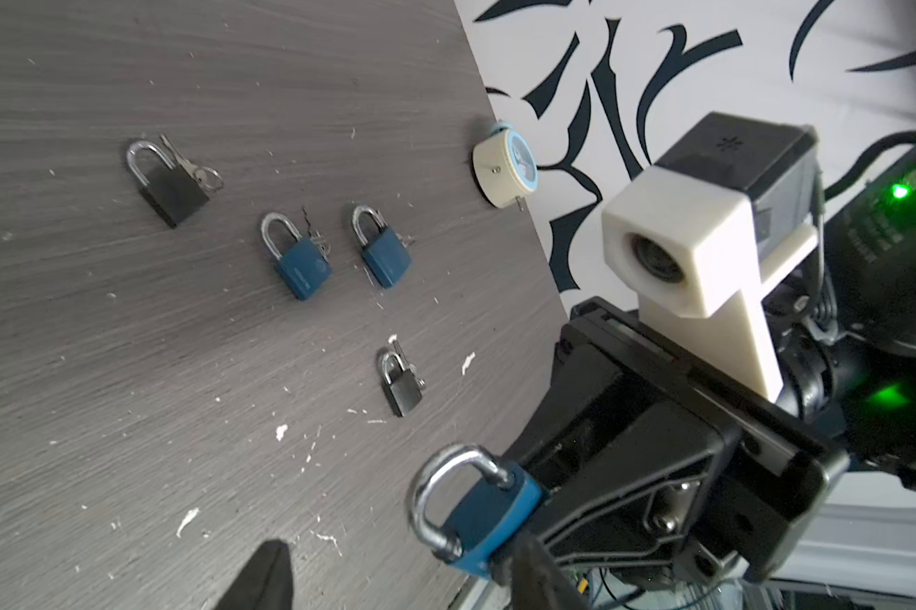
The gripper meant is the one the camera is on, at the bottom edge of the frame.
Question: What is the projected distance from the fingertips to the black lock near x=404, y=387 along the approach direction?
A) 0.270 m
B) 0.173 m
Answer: A

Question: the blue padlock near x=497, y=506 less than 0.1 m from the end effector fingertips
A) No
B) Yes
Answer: B

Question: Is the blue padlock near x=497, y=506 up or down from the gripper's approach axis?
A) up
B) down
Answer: B

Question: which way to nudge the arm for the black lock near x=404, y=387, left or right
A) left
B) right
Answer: B

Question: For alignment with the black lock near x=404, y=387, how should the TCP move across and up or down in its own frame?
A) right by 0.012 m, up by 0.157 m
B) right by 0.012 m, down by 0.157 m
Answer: B

